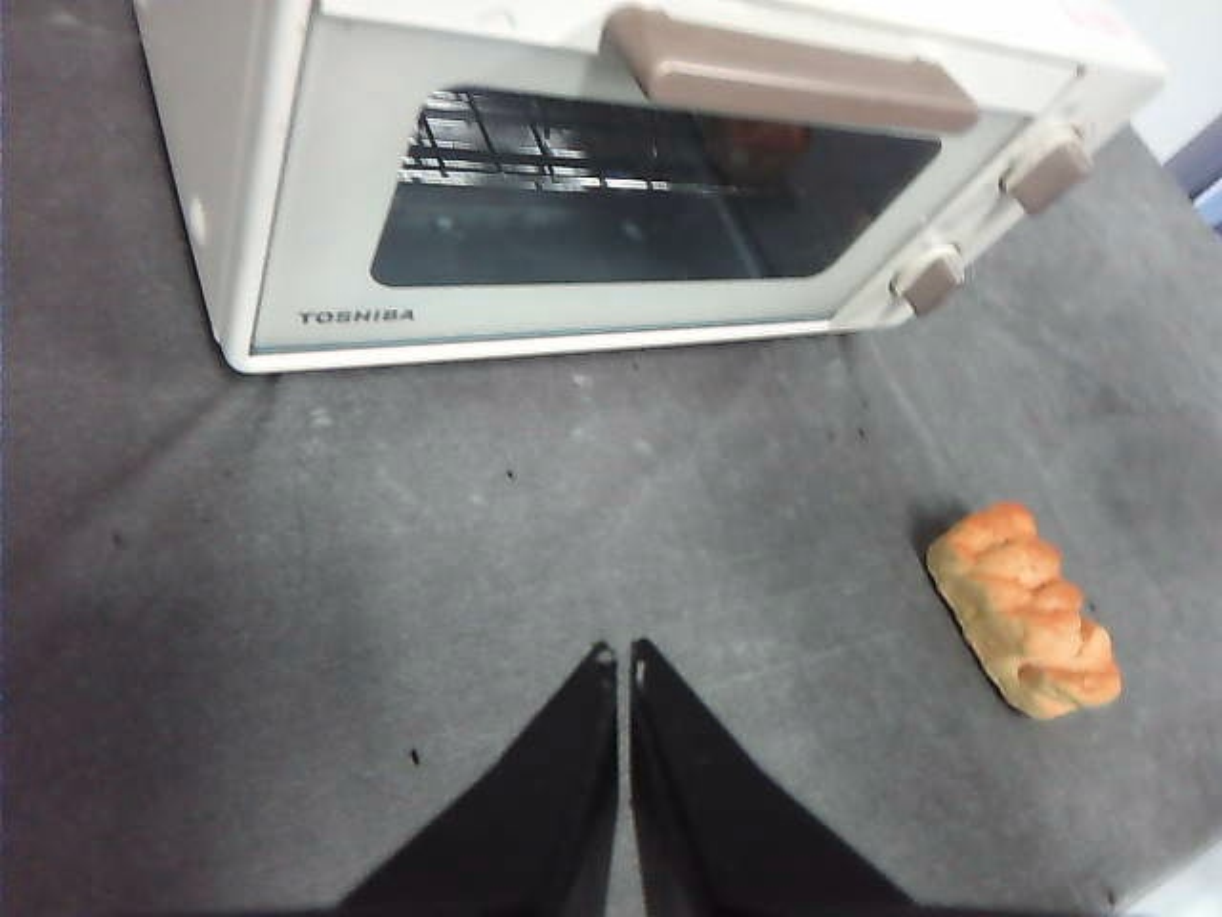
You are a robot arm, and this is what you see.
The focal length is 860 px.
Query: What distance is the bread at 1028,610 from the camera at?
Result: Approximately 41.1 cm
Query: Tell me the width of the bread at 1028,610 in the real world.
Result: Approximately 5.7 cm
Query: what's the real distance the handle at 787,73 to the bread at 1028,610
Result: Approximately 28.6 cm
